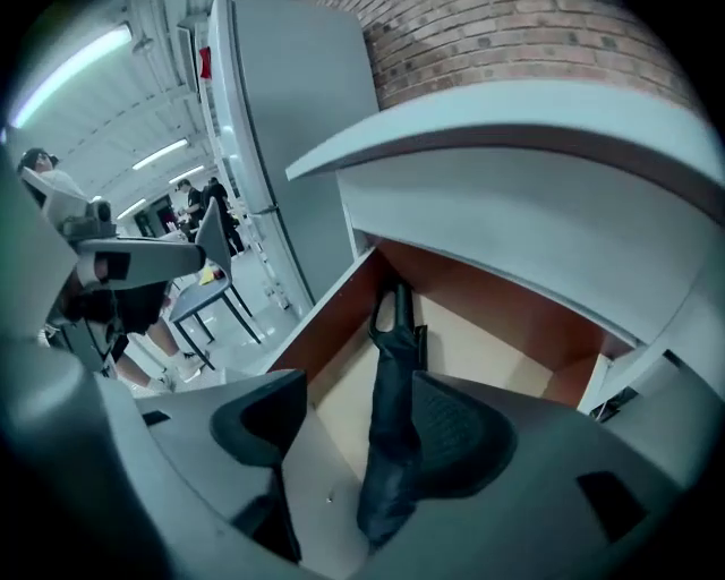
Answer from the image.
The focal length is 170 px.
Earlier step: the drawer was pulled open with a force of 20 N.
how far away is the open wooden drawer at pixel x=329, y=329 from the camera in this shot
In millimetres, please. 265 mm
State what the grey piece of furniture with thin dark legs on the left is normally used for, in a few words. Sitting on
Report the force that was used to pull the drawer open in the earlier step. The drawer was pulled open with a force of 20 N.
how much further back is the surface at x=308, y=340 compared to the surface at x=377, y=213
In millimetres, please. 76 mm
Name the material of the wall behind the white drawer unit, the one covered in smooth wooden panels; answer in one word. Brick
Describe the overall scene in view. A dark gripper is reaching into an open drawer with a pale bottom and reddish-brown inner sides, where a long black object with a handle, which looks like a folded umbrella, lies between the jaws. A brick wall and a tall grey cabinet or fridge stand behind the drawer. On the left, a bright room with long ceiling lights holds a grey chair and several people.
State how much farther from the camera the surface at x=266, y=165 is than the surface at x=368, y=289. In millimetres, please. 113 mm
